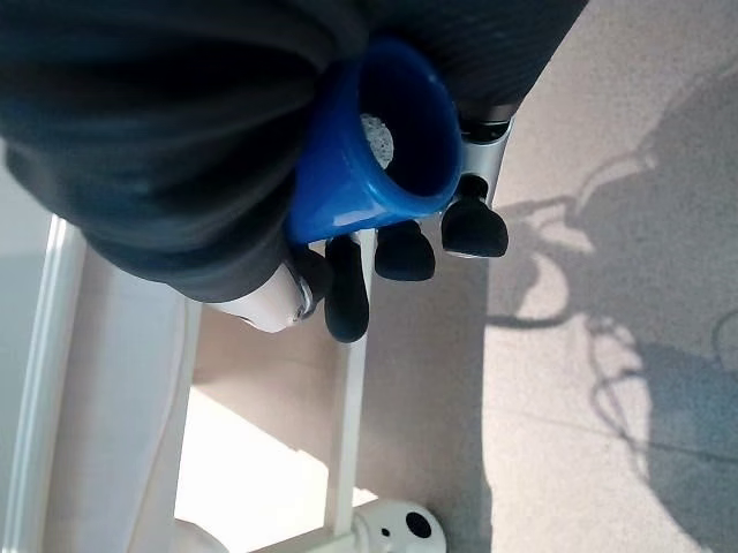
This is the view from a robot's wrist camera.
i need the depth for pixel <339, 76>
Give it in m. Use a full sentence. Pixel <339, 76> is at a depth of 0.074 metres.
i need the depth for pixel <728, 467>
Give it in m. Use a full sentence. Pixel <728, 467> is at a depth of 0.383 metres.
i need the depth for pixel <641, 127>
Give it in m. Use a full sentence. Pixel <641, 127> is at a depth of 0.475 metres.
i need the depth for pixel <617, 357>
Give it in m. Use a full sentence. Pixel <617, 357> is at a depth of 0.473 metres.
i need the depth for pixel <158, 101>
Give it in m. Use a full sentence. Pixel <158, 101> is at a depth of 0.046 metres.
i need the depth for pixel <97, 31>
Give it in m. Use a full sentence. Pixel <97, 31> is at a depth of 0.040 metres.
